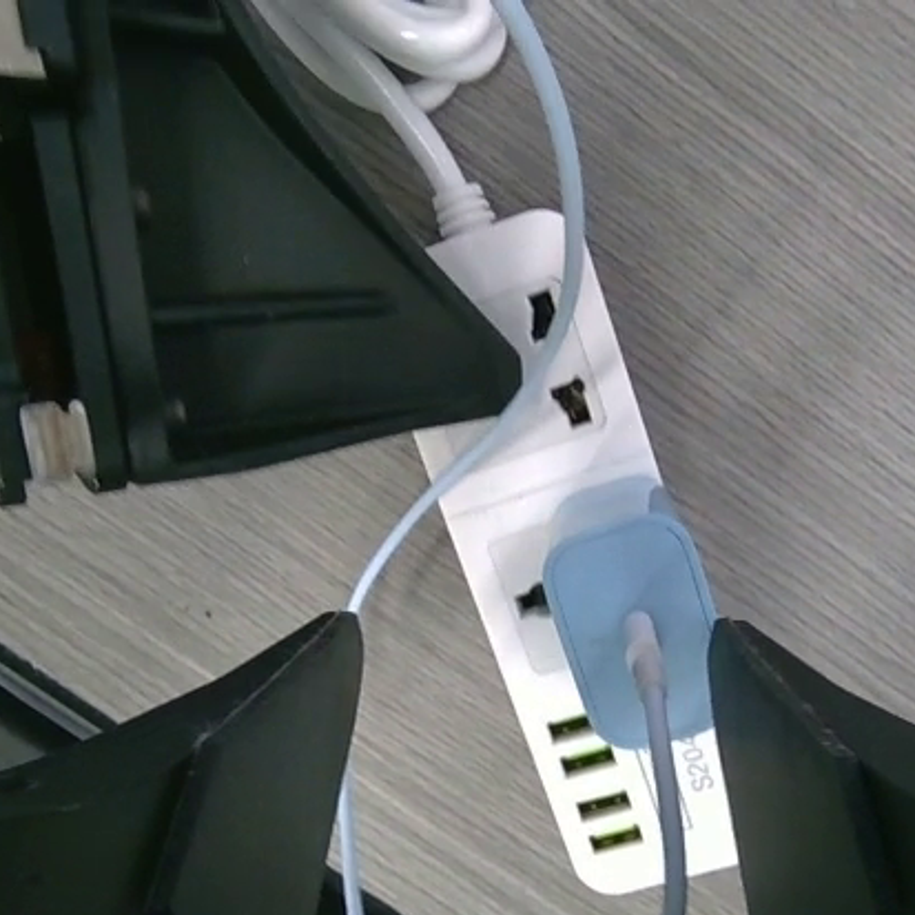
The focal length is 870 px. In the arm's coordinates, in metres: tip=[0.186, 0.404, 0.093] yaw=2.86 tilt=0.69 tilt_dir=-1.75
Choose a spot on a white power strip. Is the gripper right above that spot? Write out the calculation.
White power strip: pixel (583, 441)
Going straight down, the gripper lands at: (551, 574)
Error right in the image ≈ 0.007 m
Error up in the image ≈ 0.029 m
Image right, in the arm's axes = (cos(yaw), sin(yaw)) = (cos(2.86), sin(2.86)) = (-0.961, 0.278)
Image up, in the arm's axes = (-sin(yaw), cos(yaw)) = (-0.278, -0.961)
Move = error right × image right + error up × image up = 0.007 × (-0.961, 0.278) + 0.029 × (-0.278, -0.961) = (-0.015, -0.026) m
New position = tip + move = (0.186, 0.404) + (-0.015, -0.026) = (0.171, 0.378) m
Distance to move = √((-0.015)² + (-0.026)²) = 0.030 m
Lined up (within 0.02 m)? 0.030 ≥ 0.02, so no
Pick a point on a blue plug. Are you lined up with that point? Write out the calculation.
Blue plug: pixel (623, 559)
Going straight down, the gripper lands at: (551, 574)
Error right in the image ≈ 0.016 m
Error up in the image ≈ 0.013 m
Image right, in the arm's axes = (cos(yaw), sin(yaw)) = (cos(2.86), sin(2.86)) = (-0.961, 0.278)
Image up, in the arm's axes = (-sin(yaw), cos(yaw)) = (-0.278, -0.961)
Move = error right × image right + error up × image up = 0.016 × (-0.961, 0.278) + 0.013 × (-0.278, -0.961) = (-0.019, -0.008) m
New position = tip + move = (0.186, 0.404) + (-0.019, -0.008) = (0.167, 0.396) m
Distance to move = √((-0.019)² + (-0.008)²) = 0.021 m
Lined up (within 0.02 m)? 0.021 ≥ 0.02, so no
